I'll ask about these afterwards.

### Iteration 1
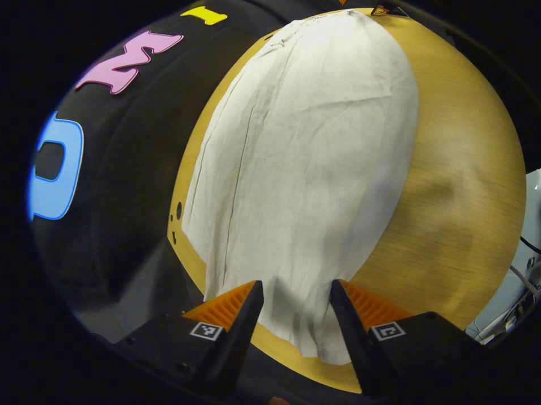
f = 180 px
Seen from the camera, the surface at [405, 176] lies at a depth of one hundred ten millimetres.

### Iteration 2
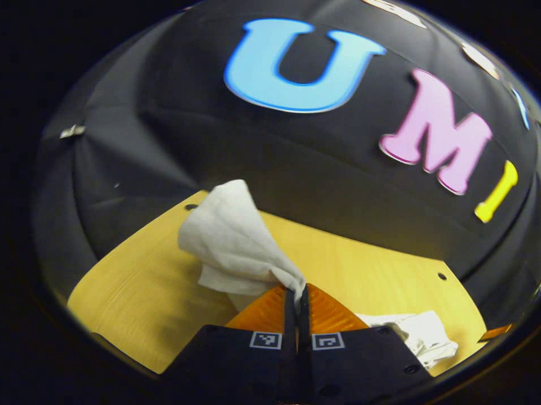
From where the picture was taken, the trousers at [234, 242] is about one hundred forty-seven millimetres away.

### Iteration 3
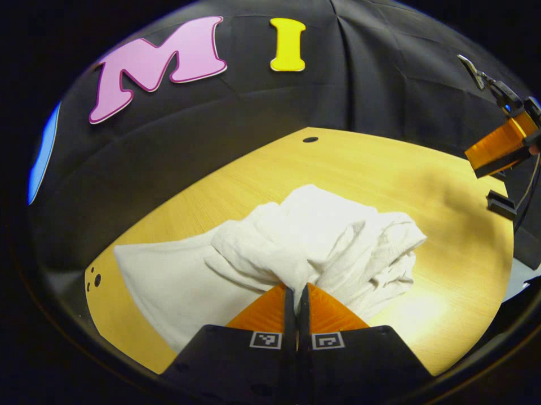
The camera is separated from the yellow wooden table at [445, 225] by one hundred seventy-one millimetres.
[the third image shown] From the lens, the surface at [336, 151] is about four hundred fifty-five millimetres away.

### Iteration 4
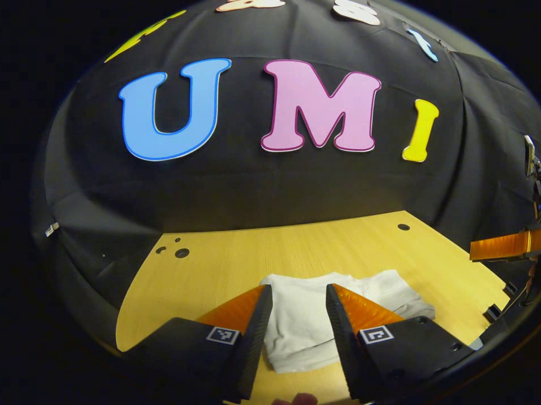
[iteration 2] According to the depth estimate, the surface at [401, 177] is three hundred fifty-nine millimetres from the camera.
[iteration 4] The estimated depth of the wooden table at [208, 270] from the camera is four hundred fifty-seven millimetres.
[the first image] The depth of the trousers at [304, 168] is one hundred eighty millimetres.
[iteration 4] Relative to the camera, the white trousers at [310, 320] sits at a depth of two hundred seventy-three millimetres.
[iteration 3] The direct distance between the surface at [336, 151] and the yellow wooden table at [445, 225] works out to three hundred fifty-six millimetres.
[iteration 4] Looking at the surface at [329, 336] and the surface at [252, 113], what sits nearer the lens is the surface at [329, 336].
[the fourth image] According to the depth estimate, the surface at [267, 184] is five hundred forty millimetres from the camera.
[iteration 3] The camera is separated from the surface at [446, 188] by two hundred twenty-three millimetres.
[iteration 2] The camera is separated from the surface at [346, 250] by four hundred eighty-seven millimetres.
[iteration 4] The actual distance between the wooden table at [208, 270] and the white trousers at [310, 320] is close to three hundred twelve millimetres.
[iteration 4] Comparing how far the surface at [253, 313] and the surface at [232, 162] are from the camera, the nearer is the surface at [253, 313].
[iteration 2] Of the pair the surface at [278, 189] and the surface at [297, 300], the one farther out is the surface at [278, 189].
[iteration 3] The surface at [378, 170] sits three hundred thirty-two millimetres from the camera.
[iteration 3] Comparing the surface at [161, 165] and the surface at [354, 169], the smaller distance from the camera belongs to the surface at [354, 169].
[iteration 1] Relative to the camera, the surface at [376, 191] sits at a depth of one hundred twenty-five millimetres.
